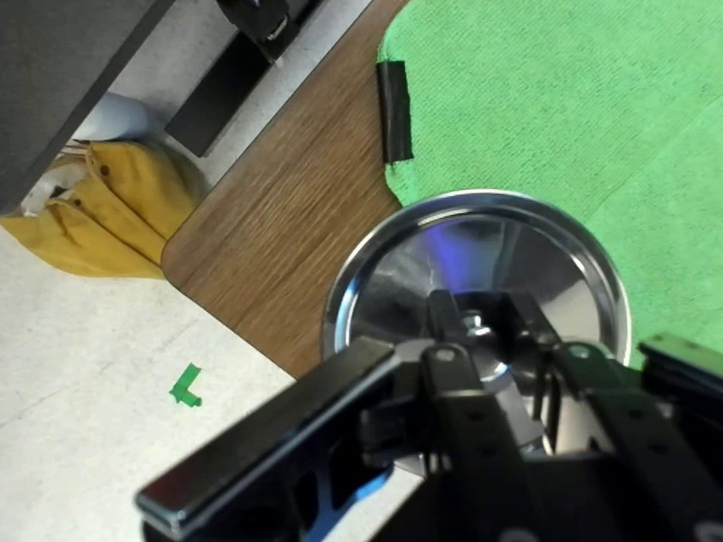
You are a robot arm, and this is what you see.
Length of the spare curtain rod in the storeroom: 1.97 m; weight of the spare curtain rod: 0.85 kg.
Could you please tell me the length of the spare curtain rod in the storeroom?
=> 1.97 m
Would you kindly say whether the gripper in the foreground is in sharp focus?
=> No, it's somewhat blurry
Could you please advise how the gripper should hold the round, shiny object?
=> Grip its central knob firmly
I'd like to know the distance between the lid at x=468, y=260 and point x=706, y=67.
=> Around 19.8cm, point to point.
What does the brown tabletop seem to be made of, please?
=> Wood or wood-look laminate
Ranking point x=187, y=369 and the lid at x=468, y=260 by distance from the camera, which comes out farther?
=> Point x=187, y=369 is the more distant one.
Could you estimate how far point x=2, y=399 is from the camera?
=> I'd estimate 98.6cm.
